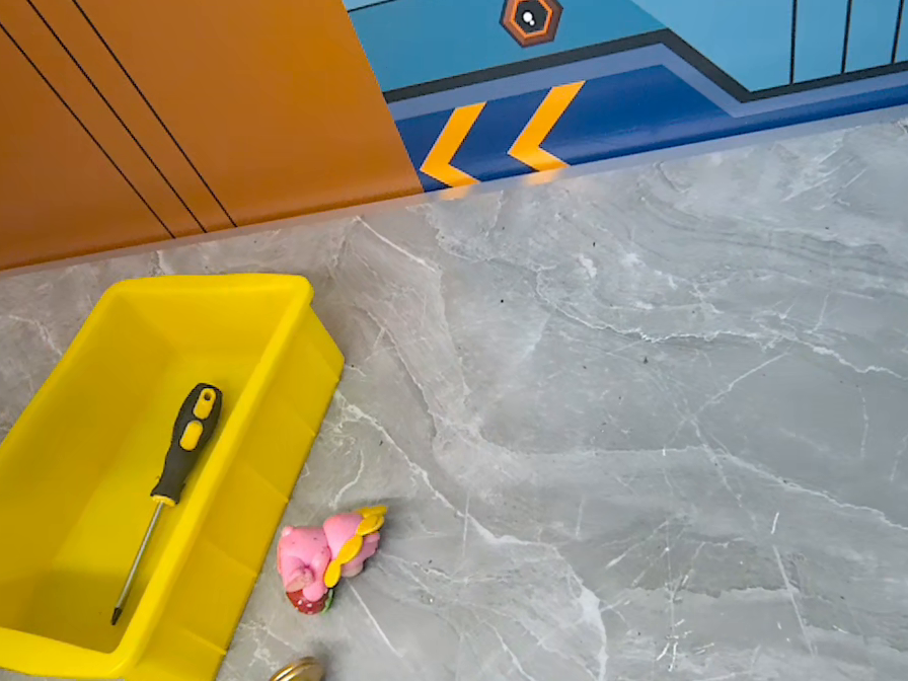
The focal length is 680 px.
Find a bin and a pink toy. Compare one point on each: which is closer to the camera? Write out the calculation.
Bin: at (8, 596), depth ~ 43.4 cm
Pink toy: at (312, 571), depth ~ 37.0 cm
Comparison: 37.0 < 43.4
Closer: pink toy
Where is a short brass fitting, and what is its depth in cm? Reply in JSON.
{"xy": [299, 680], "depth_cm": 34.9}
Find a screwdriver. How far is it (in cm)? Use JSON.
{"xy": [198, 419], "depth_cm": 47.4}
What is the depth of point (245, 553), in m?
0.41
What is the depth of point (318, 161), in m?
0.62
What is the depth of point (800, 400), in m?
0.39
